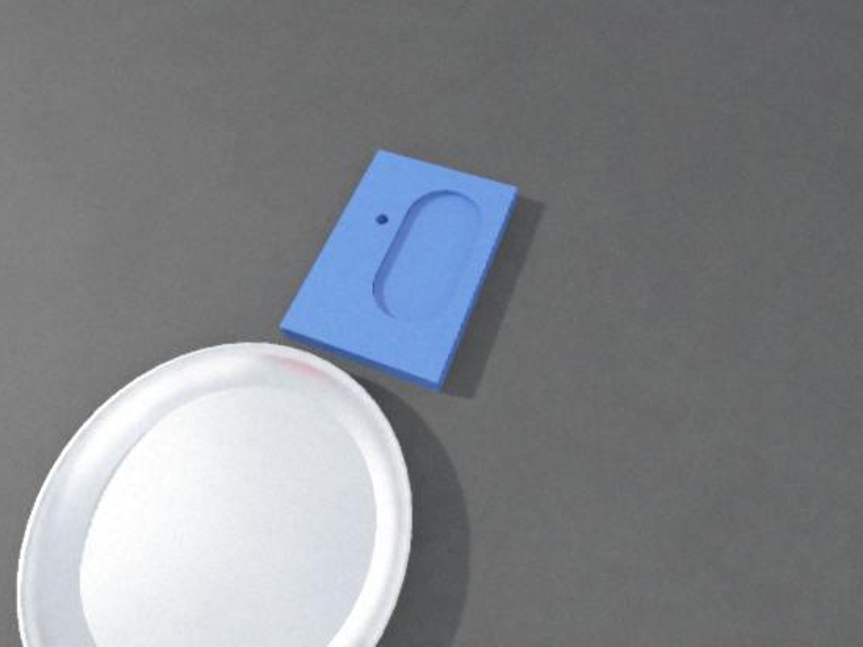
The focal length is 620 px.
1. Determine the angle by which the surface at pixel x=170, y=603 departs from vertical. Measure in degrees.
90 deg
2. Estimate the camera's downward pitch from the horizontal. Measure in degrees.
64 deg
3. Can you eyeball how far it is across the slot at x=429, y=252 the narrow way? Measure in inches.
1.9 inches
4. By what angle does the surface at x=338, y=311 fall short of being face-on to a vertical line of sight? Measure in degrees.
0 deg
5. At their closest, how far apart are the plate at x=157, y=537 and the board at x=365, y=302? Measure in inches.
0.4 inches
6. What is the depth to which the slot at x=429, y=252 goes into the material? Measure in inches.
0.2 inches
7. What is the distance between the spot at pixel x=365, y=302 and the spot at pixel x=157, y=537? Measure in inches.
6.2 inches
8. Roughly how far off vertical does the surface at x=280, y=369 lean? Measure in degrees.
53 deg
